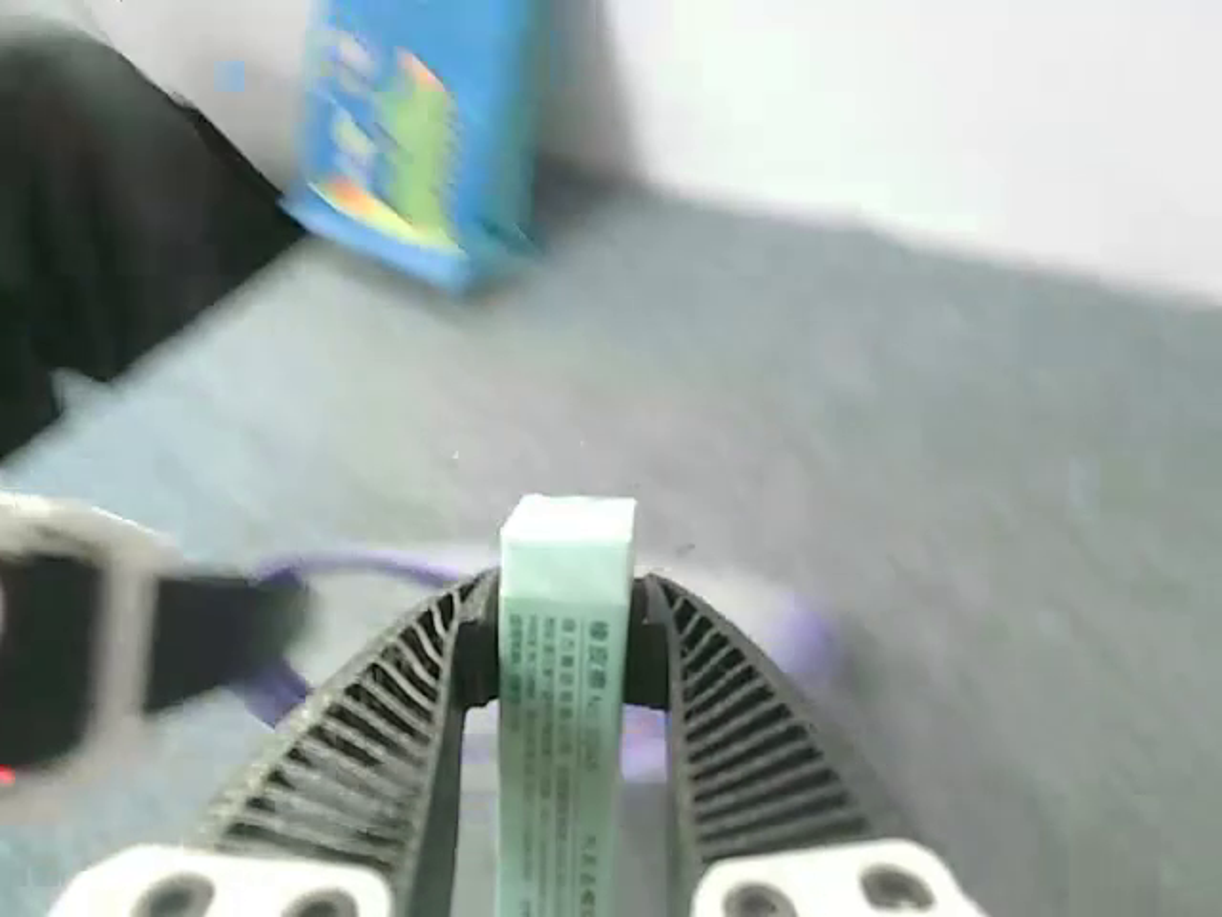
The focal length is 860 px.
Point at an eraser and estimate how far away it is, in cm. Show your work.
Position in the image: (568, 541)
Edge pixels: (500, 704), (621, 708)
Size in the image = sqrt((621 - 500)**2 + (708 - 704)**2) = 121 px
Physical size ~ 1.7 cm
Depth = focal length * physical size / size in the image = 860 * 1.7 / 121 = 12.1 cm
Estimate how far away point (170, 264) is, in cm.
74.6
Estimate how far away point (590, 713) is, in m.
0.12
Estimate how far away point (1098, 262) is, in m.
0.46
